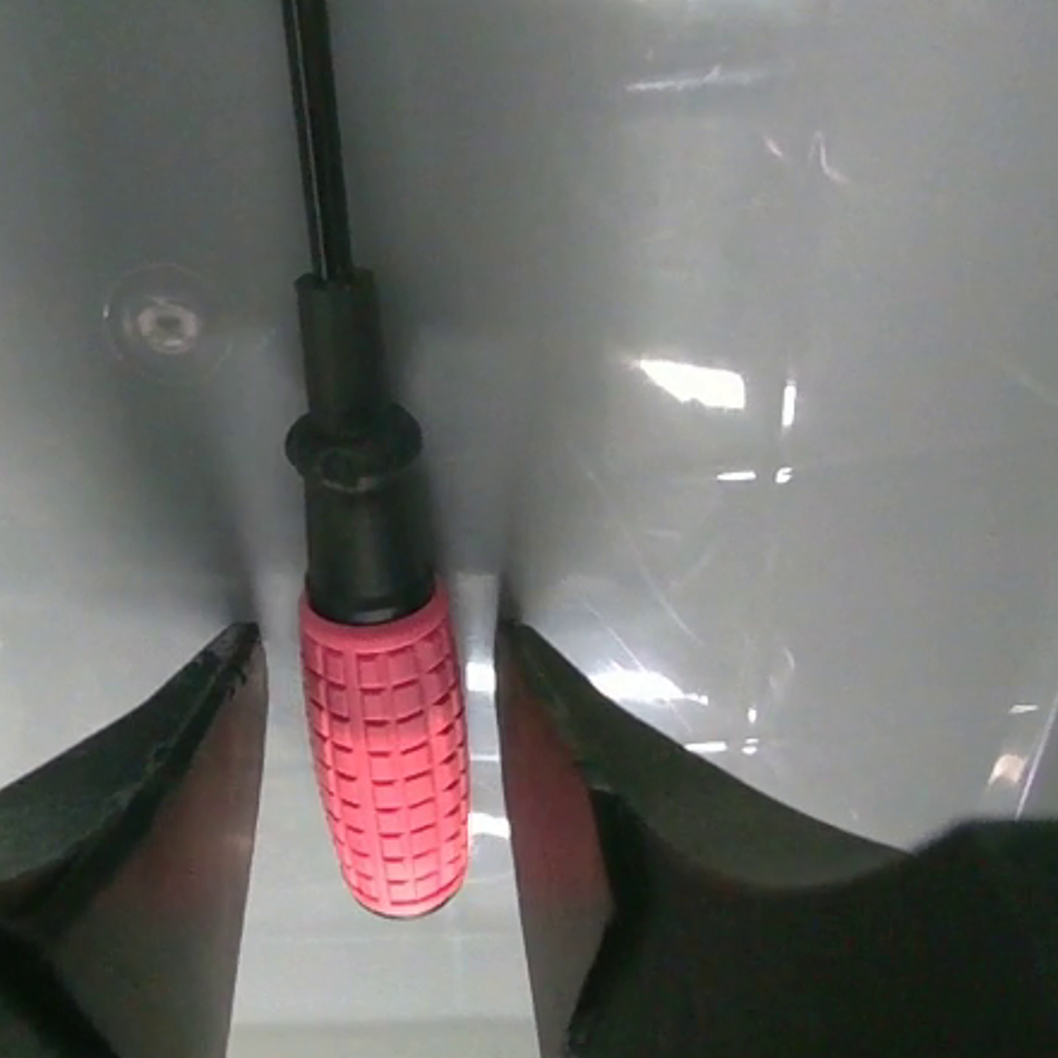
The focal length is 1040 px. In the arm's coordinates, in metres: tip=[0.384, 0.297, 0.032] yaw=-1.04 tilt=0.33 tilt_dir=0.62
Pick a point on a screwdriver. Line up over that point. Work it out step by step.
Screwdriver: at (387, 718)
Going straight down, the gripper lands at: (383, 646)
Offset right in the picture ≈ 0.001 m
Offset up in the picture ≈ -0.001 m
Picture right, in the arm's axes = (cos(yaw), sin(yaw)) = (cos(-1.04), sin(-1.04)) = (0.506, -0.862)
Picture up, in the arm's axes = (-sin(yaw), cos(yaw)) = (0.862, 0.506)
Move = offset right × picture right + offset up × picture up = 0.001 × (0.506, -0.862) + (-0.001) × (0.862, 0.506) = (0.000, -0.001) m
New position = tip + move = (0.384, 0.297) + (0.000, -0.001) = (0.384, 0.296) m
Length of the move = √(0.000² + (-0.001)²) = 0.001 m
Lined up already (within 0.02 m)? 0.001 < 0.02, so yes
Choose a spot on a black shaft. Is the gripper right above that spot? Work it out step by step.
Black shaft: at (303, 51)
Going straight down, the gripper lands at: (383, 646)
Offset right in the picture ≈ -0.007 m
Offset up in the picture ≈ 0.079 m
Picture right, in the arm's axes = (cos(yaw), sin(yaw)) = (cos(-1.04), sin(-1.04)) = (0.506, -0.862)
Picture up, in the arm's axes = (-sin(yaw), cos(yaw)) = (0.862, 0.506)
Move = offset right × picture right + offset up × picture up = -0.007 × (0.506, -0.862) + 0.079 × (0.862, 0.506) = (0.065, 0.046) m
New position = tip + move = (0.384, 0.297) + (0.065, 0.046) = (0.449, 0.343) m
Length of the move = √(0.065² + 0.046²) = 0.080 m
Lined up (within 0.02 m)? 0.080 ≥ 0.02, so no
